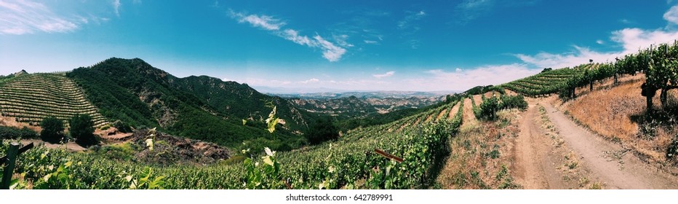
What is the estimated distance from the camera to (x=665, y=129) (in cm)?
1338

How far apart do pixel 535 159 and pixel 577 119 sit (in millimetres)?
11660

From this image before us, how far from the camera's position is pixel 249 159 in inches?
139

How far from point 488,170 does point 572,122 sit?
50.0 ft

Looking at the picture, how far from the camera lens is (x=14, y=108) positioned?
56344mm

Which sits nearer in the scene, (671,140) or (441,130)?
(671,140)

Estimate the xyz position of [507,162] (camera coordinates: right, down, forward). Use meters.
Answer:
(9.44, 3.40, 15.33)

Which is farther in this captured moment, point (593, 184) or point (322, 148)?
point (322, 148)

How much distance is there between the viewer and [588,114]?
22250mm

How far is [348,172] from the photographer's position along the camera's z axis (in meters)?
18.0

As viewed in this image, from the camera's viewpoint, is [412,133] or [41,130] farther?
[41,130]

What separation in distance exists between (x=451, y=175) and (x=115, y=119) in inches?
3524

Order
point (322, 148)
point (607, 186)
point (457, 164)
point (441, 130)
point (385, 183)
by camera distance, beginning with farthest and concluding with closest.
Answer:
point (322, 148) → point (441, 130) → point (457, 164) → point (607, 186) → point (385, 183)

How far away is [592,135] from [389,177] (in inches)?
726

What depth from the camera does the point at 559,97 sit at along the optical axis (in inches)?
1725

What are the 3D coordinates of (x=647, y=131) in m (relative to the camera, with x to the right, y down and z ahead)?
(15.65, 1.50, 13.89)

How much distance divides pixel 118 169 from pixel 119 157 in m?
24.4

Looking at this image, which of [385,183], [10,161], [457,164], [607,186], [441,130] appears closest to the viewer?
[10,161]

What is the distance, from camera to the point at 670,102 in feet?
52.6

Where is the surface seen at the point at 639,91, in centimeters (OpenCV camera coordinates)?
(2306, -81, 2102)

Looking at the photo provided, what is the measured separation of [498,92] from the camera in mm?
69625

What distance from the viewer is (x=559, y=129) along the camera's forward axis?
72.0 feet

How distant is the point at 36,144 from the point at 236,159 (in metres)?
32.0
